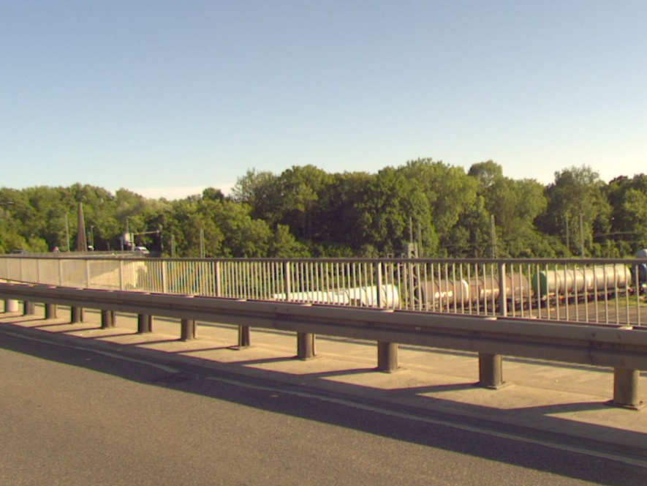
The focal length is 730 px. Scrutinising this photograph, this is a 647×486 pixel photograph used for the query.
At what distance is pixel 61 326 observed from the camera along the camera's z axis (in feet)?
44.5

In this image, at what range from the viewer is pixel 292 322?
8306 millimetres

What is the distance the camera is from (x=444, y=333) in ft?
22.0

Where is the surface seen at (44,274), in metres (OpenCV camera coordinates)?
(-8.70, 0.94, 23.95)

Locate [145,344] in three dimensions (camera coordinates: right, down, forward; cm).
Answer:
(-248, 139, 1058)

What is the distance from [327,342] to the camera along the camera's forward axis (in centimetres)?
965

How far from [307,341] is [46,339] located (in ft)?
16.4

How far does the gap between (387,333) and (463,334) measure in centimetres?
92

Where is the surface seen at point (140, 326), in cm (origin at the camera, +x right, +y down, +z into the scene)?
(-304, 137, 1262)

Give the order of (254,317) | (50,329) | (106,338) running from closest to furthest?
(254,317) < (106,338) < (50,329)

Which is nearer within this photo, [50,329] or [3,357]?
[3,357]

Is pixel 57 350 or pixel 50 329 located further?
pixel 50 329

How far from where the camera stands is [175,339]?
10.6 meters

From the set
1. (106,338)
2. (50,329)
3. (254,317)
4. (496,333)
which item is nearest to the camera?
(496,333)

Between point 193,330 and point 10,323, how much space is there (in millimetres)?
5829

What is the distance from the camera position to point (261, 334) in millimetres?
10761

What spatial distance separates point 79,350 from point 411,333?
19.0ft

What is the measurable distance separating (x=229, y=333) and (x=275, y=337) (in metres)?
0.99

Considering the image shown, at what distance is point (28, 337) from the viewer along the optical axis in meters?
12.9

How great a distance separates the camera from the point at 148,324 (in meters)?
11.7

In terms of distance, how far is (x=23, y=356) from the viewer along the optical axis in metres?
10.7

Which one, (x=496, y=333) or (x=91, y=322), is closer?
(x=496, y=333)

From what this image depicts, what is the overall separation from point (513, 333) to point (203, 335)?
19.3 feet
